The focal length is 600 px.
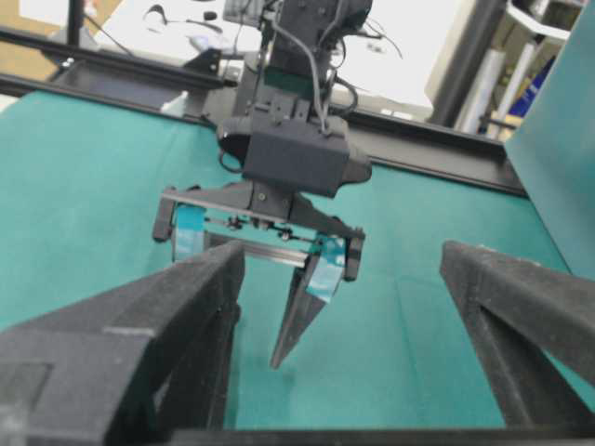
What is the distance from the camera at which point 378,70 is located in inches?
54.78

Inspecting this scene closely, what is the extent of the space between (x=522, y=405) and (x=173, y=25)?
130.5cm

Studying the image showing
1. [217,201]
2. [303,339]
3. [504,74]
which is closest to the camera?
[217,201]

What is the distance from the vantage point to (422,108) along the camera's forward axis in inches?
49.51

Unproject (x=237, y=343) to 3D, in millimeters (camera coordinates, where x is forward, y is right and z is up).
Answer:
(472, -44, -87)

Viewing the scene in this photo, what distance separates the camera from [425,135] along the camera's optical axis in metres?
0.959

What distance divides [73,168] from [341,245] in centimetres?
36.8

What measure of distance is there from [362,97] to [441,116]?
2.097m

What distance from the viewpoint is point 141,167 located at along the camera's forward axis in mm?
656

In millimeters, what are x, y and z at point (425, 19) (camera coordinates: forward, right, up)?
(2932, 635, 1033)

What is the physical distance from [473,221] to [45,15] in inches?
85.73

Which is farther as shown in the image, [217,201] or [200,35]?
[200,35]

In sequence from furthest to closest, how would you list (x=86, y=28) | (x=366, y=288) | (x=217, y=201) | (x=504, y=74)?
(x=504, y=74) → (x=86, y=28) → (x=366, y=288) → (x=217, y=201)

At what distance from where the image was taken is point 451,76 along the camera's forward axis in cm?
308.1

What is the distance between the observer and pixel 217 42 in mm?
1253

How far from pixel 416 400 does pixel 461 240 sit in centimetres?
28.3

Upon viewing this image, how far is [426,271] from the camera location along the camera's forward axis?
0.630 m

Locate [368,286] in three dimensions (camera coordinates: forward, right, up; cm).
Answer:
(58.1, 7.1, -5.2)

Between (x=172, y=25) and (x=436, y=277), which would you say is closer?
(x=436, y=277)

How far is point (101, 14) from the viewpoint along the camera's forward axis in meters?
2.383

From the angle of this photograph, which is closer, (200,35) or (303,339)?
(303,339)

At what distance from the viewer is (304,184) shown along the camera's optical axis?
12.61 inches

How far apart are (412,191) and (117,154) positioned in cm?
36.5
